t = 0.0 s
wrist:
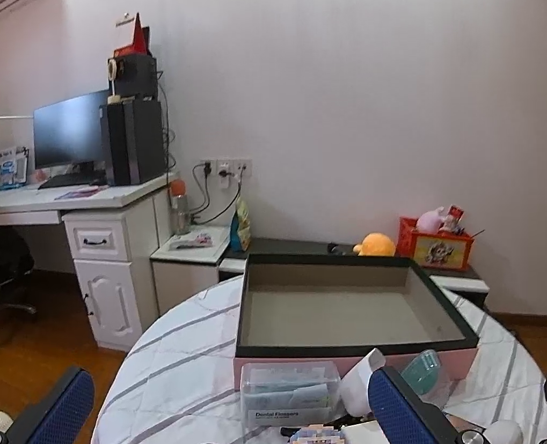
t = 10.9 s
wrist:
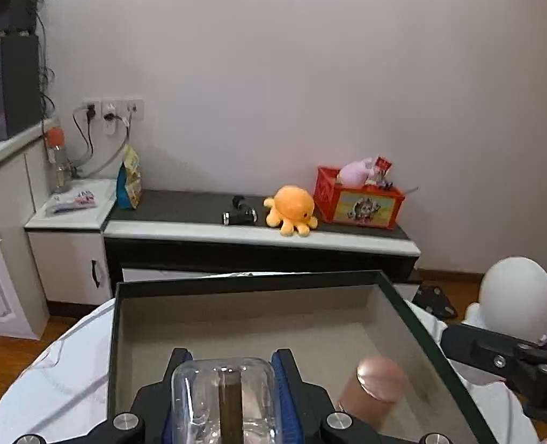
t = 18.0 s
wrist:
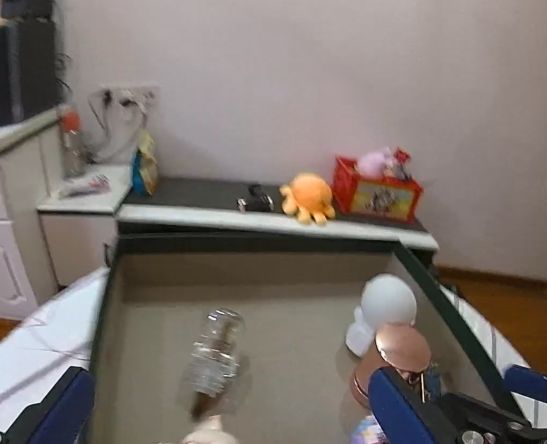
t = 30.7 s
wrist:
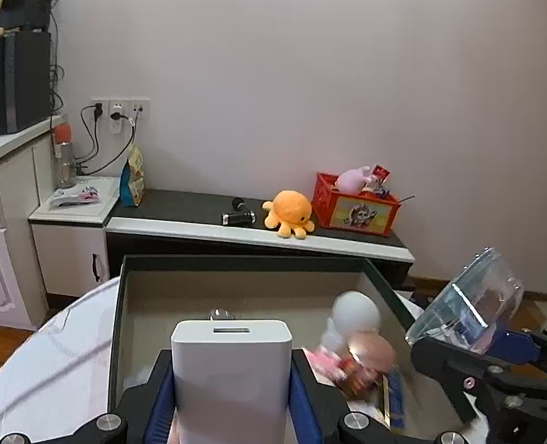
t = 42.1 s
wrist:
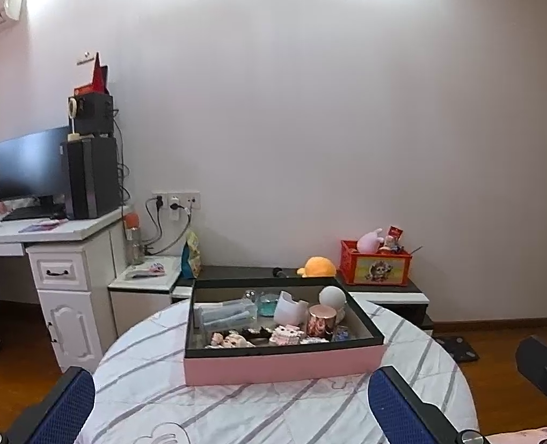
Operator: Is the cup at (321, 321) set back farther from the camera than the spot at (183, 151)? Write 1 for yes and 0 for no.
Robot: 0
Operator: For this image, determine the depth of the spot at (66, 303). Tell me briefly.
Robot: The depth is 1.17 m.
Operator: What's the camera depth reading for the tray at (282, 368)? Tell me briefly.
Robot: About 0.41 m from the camera.
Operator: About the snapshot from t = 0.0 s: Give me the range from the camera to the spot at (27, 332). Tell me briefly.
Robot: Depth: 1.35 m.
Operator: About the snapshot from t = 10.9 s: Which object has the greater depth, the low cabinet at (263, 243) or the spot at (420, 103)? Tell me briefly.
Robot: The spot at (420, 103), I'd say.
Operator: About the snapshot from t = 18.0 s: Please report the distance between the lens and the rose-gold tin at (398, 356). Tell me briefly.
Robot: Its depth is about 0.20 m.
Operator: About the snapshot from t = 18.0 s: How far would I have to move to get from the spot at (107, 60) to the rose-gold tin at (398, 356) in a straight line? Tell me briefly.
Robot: About 1.34 m apart.
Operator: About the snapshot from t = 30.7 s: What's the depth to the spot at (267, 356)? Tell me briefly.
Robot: 0.10 m, roughly.
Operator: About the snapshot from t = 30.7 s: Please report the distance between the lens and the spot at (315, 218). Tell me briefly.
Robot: About 1.37 m from the camera.
